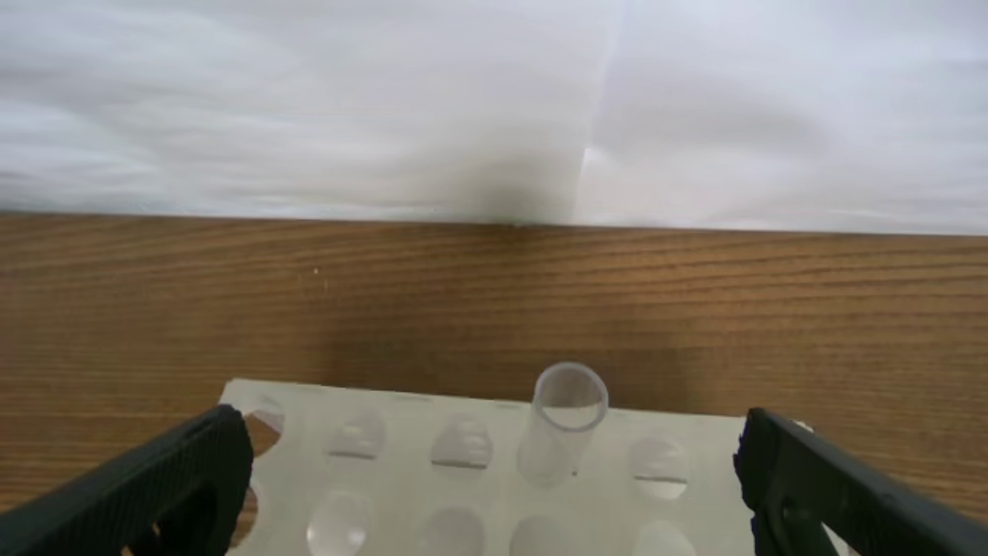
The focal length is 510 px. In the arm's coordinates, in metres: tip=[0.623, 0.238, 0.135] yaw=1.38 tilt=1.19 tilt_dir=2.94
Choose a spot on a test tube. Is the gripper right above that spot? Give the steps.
Test tube: pixel (547, 461)
Where the gripper would land: (503, 490)
Gap right in the image ~ 0.012 m
Gap up in the image ~ 0.008 m
Image right, in the arm's axes = (cos(yaw), sin(yaw)) = (cos(1.38), sin(1.38)) = (0.190, 0.982)
Image up, in the arm's axes = (-sin(yaw), cos(yaw)) = (-0.982, 0.190)
Move = gap right * image right + gap up * image up = 0.012 * (0.190, 0.982) + 0.008 * (-0.982, 0.190) = (-0.006, 0.013) m
New position = tip + move = (0.623, 0.238) + (-0.006, 0.013) = (0.617, 0.251) m
Distance to move = sqrt((-0.006)**2 + 0.013**2) = 0.014 m
Lined up (within 0.02 m)? 0.014 < 0.02, so yes
